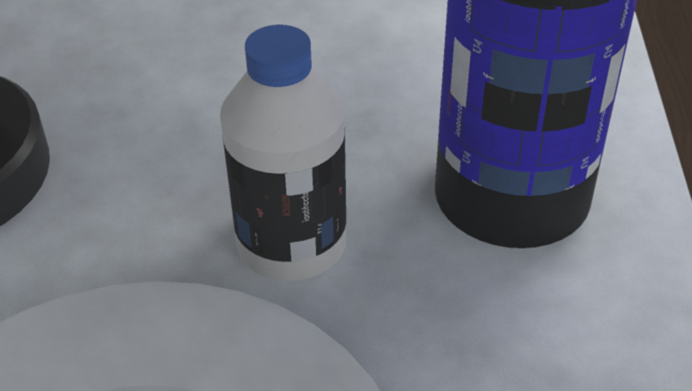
distance from camera to the bottle at column 286, row 159:
47.9 cm.
range to point column 518, row 359:
50.3 cm.
point column 615, row 25 observed depth:
46.4 cm.
